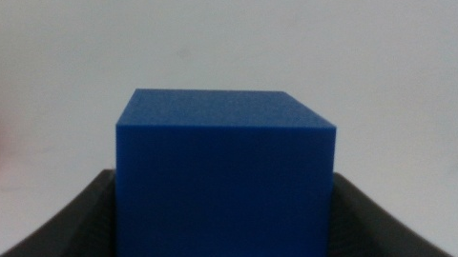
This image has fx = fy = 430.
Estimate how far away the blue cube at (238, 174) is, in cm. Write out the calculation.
Physical size ≈ 5.2 cm
Edges: (116, 174), (331, 174)
Size in the image = 331 - 116 = 215 px
Depth = focal length × physical size / size in the image = 430 × 5.2 / 215 = 10.4 cm
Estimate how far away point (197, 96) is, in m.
0.15
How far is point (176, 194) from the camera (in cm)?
10.3
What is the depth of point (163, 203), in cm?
10.4
